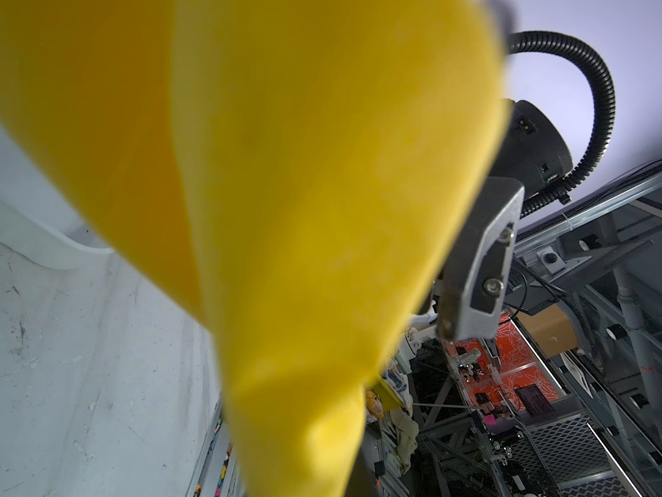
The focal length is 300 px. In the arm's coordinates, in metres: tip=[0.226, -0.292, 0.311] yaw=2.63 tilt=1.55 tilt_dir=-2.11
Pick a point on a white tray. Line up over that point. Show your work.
White tray: pixel (6, 231)
Going straight down, the gripper lands: below the picture
Error right in the picture ≈ -0.131 m
Error up in the picture ≈ 0.199 m
Picture right, in the arm's axes = (cos(yaw), sin(yaw)) = (cos(2.63), sin(2.63)) = (-0.872, 0.490)
Picture up, in the arm's axes = (-sin(yaw), cos(yaw)) = (-0.490, -0.872)
Move = error right × picture right + error up × picture up = -0.131 × (-0.872, 0.490) + 0.199 × (-0.490, -0.872) = (0.017, -0.238) m
New position = tip + move = (0.226, -0.292) + (0.017, -0.238) = (0.243, -0.530) m
Distance to move = √(0.017² + (-0.238)²) = 0.239 m
Already lined up (within 0.02 m)? 0.239 ≥ 0.02, so no
